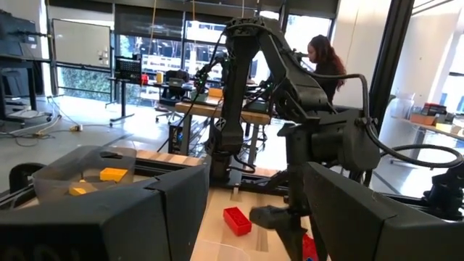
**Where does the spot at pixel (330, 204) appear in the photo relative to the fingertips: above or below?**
Below.

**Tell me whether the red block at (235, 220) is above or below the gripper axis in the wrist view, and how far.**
Down by 10.8in.

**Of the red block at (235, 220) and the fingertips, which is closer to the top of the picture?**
The fingertips.

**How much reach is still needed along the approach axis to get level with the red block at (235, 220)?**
11.5in.

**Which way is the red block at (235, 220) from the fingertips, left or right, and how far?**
Left by 0.3in.

